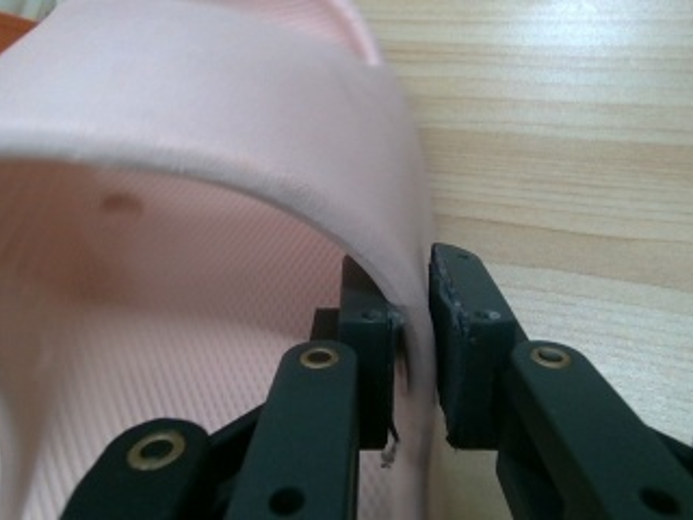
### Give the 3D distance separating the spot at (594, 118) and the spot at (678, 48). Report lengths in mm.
approximately 39mm

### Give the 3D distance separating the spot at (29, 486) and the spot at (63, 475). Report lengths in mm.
approximately 9mm

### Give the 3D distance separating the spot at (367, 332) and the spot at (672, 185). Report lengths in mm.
approximately 118mm

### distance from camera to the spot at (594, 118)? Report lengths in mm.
approximately 150mm

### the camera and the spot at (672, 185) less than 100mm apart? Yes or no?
no

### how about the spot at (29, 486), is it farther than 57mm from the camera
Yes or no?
yes

